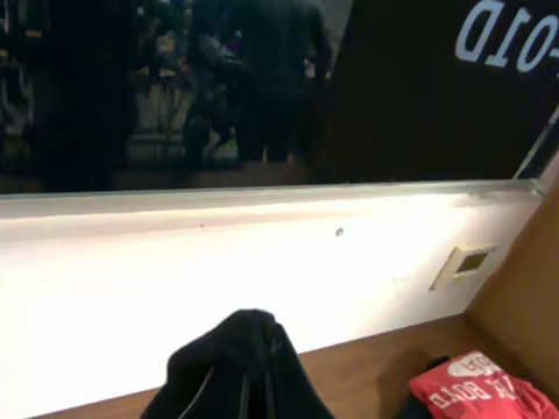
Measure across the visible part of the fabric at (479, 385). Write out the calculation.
Physical size ~ 21.3 cm
Endpoints: (410, 385), (530, 385)
Size in pixels = 530 - 410 = 120 px
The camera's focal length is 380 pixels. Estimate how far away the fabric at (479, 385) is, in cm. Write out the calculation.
Depth = focal length * physical size / size in pixels = 380 * 21.3 / 120 = 67.5 cm
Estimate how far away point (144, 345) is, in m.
0.604
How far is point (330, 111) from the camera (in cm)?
56.7
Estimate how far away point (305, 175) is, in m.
0.619
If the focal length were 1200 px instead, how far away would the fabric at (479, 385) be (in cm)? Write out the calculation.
Depth = focal length * physical size / size in pixels = 1200 * 21.3 / 120 = 213.0 cm
